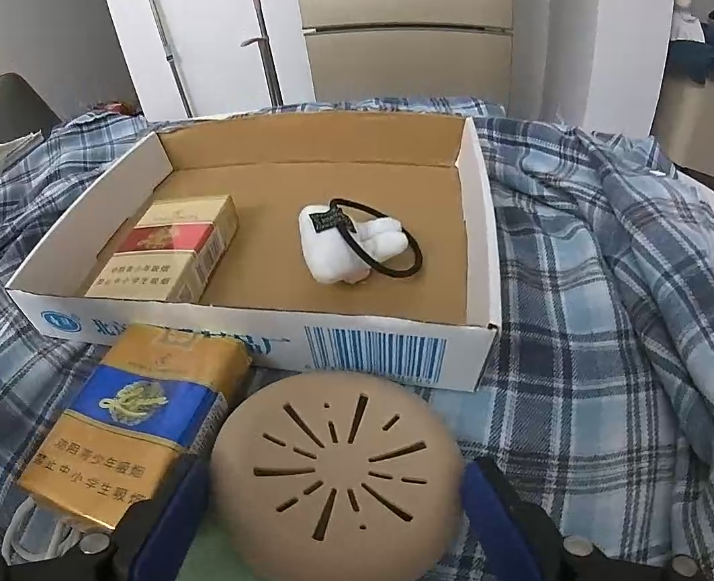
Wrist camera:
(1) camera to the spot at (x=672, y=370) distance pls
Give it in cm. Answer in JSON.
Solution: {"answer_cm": 13.4}
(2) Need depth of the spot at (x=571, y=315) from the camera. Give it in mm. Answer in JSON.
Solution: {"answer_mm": 181}
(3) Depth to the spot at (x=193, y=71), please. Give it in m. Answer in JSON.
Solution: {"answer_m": 1.462}
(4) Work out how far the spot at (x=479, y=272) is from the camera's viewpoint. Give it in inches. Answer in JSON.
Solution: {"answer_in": 6.6}
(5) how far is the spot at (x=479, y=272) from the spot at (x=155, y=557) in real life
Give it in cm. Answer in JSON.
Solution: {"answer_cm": 15.2}
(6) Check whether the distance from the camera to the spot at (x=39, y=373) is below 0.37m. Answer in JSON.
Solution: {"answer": true}
